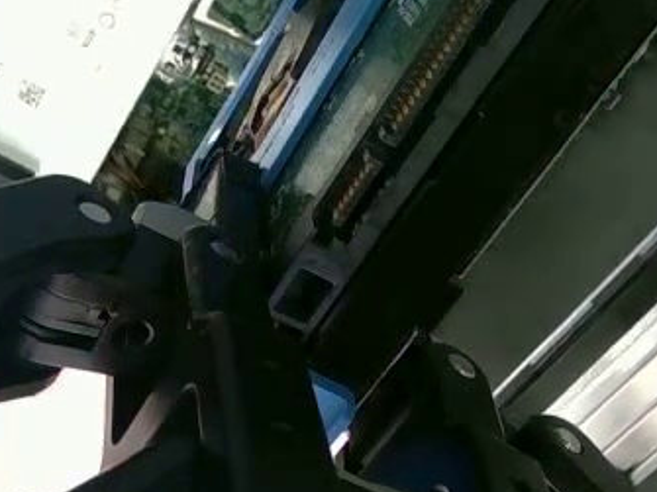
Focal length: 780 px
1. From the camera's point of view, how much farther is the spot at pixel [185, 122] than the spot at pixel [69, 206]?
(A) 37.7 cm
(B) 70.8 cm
(A)
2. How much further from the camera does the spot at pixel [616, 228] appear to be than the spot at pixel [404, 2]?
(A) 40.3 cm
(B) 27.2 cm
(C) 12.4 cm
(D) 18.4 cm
(B)
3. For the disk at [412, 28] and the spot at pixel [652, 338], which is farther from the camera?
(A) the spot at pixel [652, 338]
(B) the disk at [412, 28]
(A)
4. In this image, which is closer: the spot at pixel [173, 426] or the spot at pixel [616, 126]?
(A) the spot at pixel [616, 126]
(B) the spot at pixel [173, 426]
(B)
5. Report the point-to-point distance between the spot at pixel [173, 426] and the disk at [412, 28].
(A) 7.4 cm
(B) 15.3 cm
(A)
